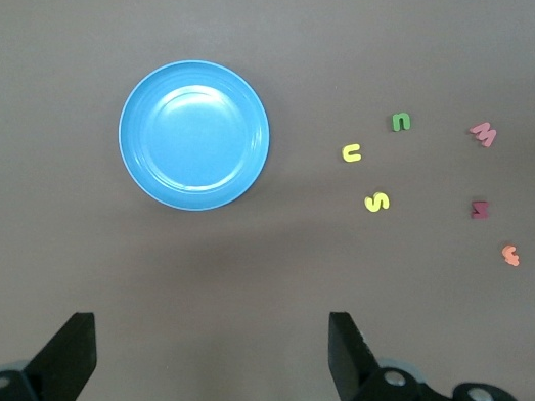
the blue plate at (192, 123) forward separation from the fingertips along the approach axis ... 381mm
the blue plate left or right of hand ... left
